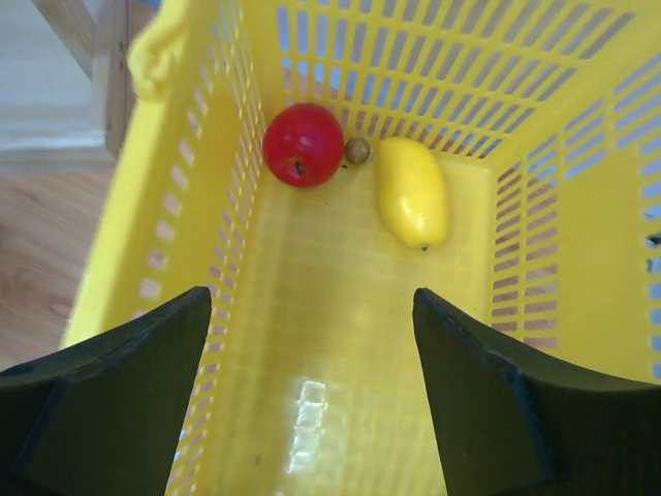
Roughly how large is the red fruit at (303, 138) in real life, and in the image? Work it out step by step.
True size ≈ 7.8 cm
Edges: (303, 103), (303, 187)
Size in pixels = 187 - 103 = 84 px
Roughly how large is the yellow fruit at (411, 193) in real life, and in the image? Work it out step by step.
True size ≈ 10.7 cm
Edges: (408, 140), (416, 248)
Size in pixels = √((416 - 408)² + (248 - 140)²) = 108 px
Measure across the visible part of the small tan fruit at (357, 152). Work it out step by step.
True size ≈ 2.8 cm
Edges: (357, 137), (357, 164)
Size in pixels = 164 - 137 = 27 px
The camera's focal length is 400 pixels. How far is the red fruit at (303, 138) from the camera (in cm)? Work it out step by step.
Distance = focal length × true size / size in pixels = 400 × 7.8 / 84 = 37.1 cm
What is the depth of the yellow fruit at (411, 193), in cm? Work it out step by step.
Distance = focal length × true size / size in pixels = 400 × 10.7 / 108 = 39.6 cm
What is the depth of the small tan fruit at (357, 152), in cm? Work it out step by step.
Distance = focal length × true size / size in pixels = 400 × 2.8 / 27 = 41.5 cm
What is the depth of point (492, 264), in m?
0.416
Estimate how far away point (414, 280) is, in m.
0.412
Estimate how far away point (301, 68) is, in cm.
35.5
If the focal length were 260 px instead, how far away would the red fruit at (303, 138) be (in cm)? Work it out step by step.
Distance = focal length × true size / size in pixels = 260 × 7.8 / 84 = 24.1 cm
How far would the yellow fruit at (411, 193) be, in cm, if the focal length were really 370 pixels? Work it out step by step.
Distance = focal length × true size / size in pixels = 370 × 10.7 / 108 = 36.7 cm
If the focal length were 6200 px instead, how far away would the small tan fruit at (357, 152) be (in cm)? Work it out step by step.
Distance = focal length × true size / size in pixels = 6200 × 2.8 / 27 = 643.0 cm
